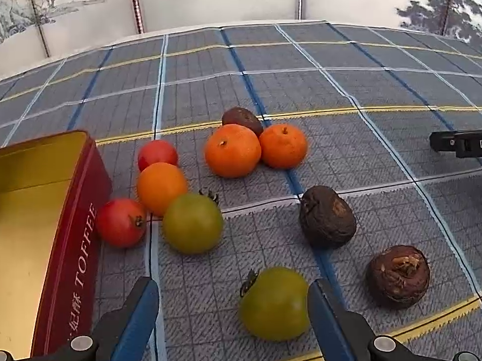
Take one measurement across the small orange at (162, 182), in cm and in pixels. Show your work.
True size ≈ 3.4 cm
Opposite edges: (142, 203), (178, 167)
Size in the image = √((178 − 142)² + (203 − 167)²) = 51 px
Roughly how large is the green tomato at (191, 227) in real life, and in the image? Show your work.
True size ≈ 3.6 cm
Opposite edges: (186, 254), (199, 194)
Size in the image = √((199 − 186)² + (254 − 194)²) = 61 px
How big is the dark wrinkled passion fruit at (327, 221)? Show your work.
True size ≈ 3.9 cm
Opposite edges: (310, 187), (339, 245)
Size in the image = √((339 − 310)² + (245 − 187)²) = 65 px
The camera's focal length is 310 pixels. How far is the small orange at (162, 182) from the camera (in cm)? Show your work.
Depth = focal length × true size / size in the image = 310 × 3.4 / 51 = 20.7 cm
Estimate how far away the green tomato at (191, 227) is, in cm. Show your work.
Depth = focal length × true size / size in the image = 310 × 3.6 / 61 = 18.3 cm
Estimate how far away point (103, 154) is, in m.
0.265
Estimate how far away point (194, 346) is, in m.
0.149
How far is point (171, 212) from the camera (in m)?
0.173
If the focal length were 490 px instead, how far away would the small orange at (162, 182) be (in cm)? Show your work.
Depth = focal length × true size / size in the image = 490 × 3.4 / 51 = 32.7 cm
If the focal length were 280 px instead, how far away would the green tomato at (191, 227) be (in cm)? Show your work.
Depth = focal length × true size / size in the image = 280 × 3.6 / 61 = 16.5 cm
